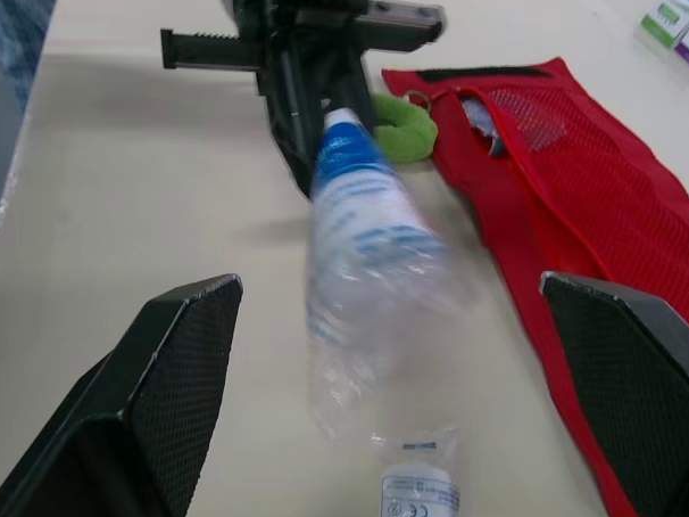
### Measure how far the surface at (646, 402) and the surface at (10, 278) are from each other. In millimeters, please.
I'd say 254 mm.

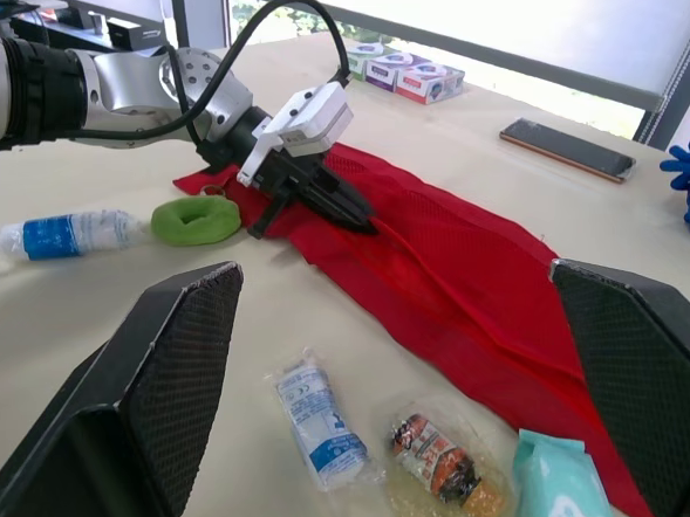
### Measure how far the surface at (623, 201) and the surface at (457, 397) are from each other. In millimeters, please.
I'd say 335 mm.

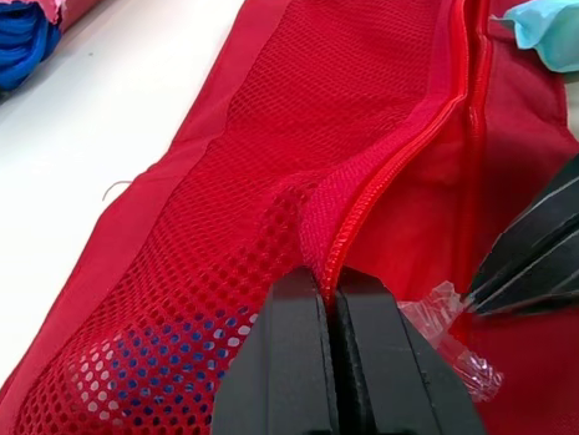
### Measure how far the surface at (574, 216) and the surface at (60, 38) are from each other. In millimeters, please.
I'd say 361 mm.

